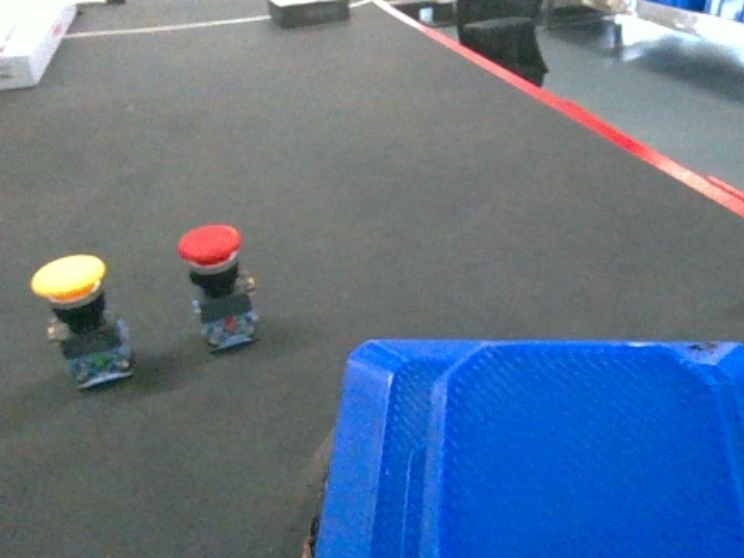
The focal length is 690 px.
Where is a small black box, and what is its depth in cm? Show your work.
Position in the image: (308, 11)
Opposite edges: (269, 13), (349, 6)
Span in the image = sqrt((349 - 269)**2 + (13 - 6)**2) = 80 px
True span ~ 14.8 cm
Distance from the camera = focal length * true span / span in the image = 690 * 14.8 / 80 = 127.7 cm
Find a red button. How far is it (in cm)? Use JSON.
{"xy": [217, 285], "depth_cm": 44.2}
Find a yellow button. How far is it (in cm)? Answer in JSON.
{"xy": [75, 314], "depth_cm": 41.0}
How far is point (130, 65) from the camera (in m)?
1.073
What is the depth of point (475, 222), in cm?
63.1
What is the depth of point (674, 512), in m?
0.064
